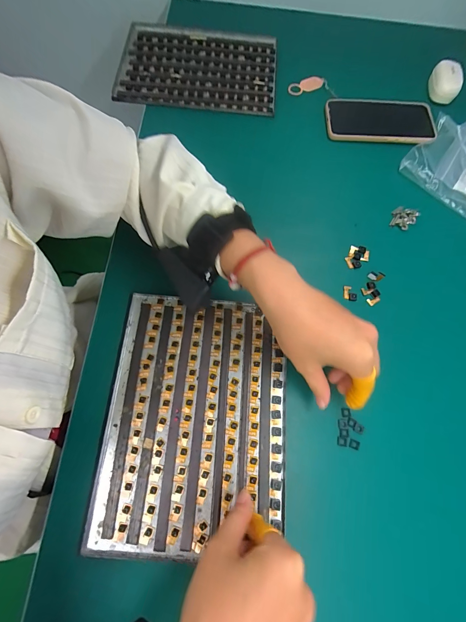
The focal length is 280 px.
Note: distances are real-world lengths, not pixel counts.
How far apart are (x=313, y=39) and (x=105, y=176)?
0.677m

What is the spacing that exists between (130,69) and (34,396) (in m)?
0.507

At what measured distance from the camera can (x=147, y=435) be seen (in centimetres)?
28.7

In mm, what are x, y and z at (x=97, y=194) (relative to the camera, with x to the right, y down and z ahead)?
(-118, -102, 247)

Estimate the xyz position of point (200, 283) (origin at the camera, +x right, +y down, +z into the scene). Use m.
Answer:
(-0.031, -0.026, 0.269)

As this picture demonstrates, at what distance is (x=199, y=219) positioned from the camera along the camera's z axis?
0.831 ft

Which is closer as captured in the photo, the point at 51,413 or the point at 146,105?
the point at 51,413

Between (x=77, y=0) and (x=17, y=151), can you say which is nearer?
(x=17, y=151)

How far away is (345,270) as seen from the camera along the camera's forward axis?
1.191 ft

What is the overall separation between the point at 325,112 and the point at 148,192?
0.347 metres

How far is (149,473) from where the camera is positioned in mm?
277

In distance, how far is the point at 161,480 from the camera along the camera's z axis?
10.86 inches

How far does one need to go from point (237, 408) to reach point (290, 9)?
689 millimetres

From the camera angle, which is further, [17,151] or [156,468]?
[156,468]

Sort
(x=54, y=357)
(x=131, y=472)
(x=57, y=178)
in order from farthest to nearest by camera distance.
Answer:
(x=131, y=472) > (x=54, y=357) > (x=57, y=178)

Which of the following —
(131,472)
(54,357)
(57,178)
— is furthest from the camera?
(131,472)

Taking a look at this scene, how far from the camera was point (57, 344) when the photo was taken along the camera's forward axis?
0.244 metres

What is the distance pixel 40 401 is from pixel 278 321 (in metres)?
0.199

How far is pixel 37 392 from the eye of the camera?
220 mm

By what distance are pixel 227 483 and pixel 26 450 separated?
0.573 ft

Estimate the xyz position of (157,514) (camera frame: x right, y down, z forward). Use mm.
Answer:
(-71, 192, 267)

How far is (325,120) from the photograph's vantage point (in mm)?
442

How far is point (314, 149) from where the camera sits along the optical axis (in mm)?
438
